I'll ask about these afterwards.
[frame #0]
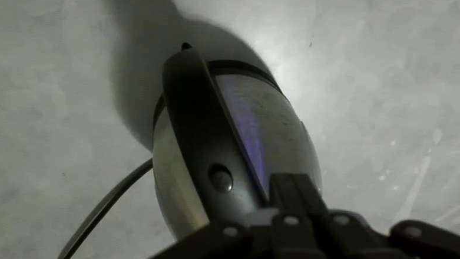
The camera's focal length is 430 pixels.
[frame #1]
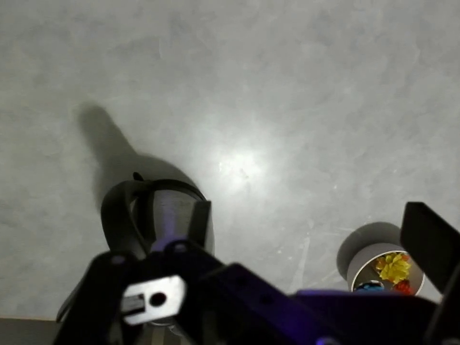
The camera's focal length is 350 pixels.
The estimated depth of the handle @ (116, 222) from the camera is 413 mm.
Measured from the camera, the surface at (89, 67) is 537 mm away.
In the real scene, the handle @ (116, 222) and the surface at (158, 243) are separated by 69 mm, point to point.
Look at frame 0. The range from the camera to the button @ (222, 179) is 275 mm.
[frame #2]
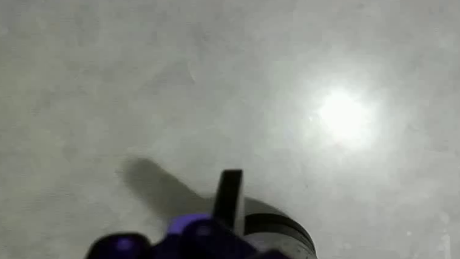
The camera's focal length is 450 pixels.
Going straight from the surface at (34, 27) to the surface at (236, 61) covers 228 mm.
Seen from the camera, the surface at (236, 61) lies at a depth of 542 mm.
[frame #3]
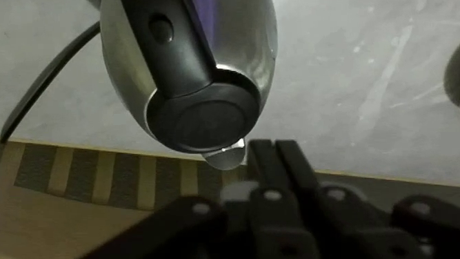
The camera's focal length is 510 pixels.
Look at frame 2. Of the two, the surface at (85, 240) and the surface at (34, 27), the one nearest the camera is the surface at (34, 27).
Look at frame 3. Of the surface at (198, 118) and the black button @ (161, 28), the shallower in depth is the black button @ (161, 28).
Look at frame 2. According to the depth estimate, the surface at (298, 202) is 615 mm from the camera.
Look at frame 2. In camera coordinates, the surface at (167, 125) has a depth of 575 mm.
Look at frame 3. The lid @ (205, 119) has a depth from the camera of 360 mm.
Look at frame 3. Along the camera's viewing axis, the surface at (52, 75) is 576 mm out.
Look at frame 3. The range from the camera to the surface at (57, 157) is 678 mm.
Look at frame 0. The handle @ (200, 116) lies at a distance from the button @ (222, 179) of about 42 mm.
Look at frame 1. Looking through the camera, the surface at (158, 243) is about 459 mm away.
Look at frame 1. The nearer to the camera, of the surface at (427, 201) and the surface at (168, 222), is the surface at (168, 222).
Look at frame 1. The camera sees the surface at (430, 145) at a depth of 647 mm.
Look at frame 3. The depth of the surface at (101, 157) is 710 mm.
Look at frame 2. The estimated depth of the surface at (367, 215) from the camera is 622 mm.
